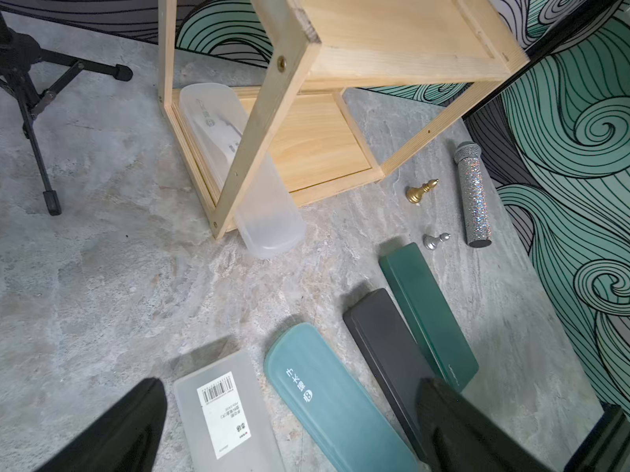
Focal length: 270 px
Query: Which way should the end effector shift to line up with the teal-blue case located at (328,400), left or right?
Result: right
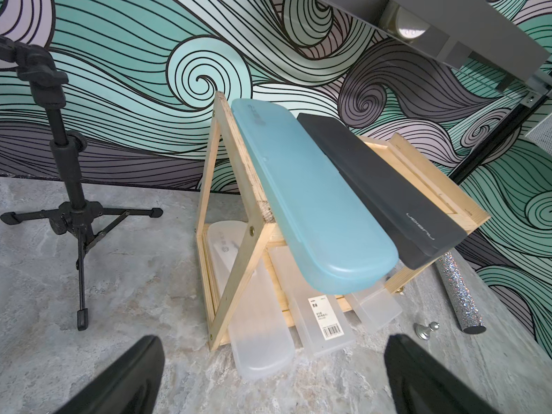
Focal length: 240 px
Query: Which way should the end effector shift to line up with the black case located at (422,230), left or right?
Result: right
